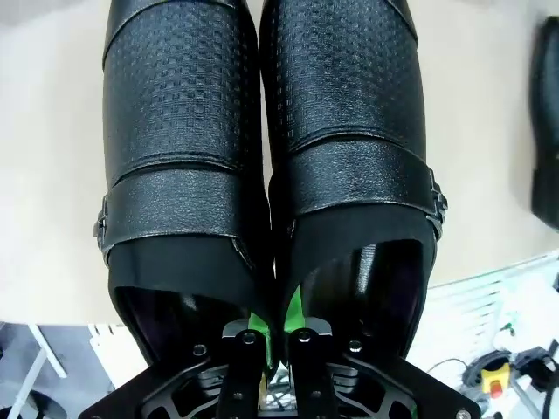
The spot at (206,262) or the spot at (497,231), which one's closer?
the spot at (206,262)
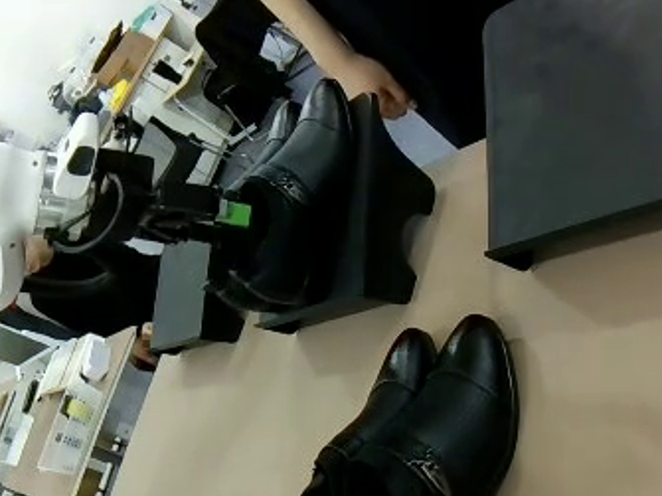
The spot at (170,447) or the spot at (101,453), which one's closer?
the spot at (170,447)
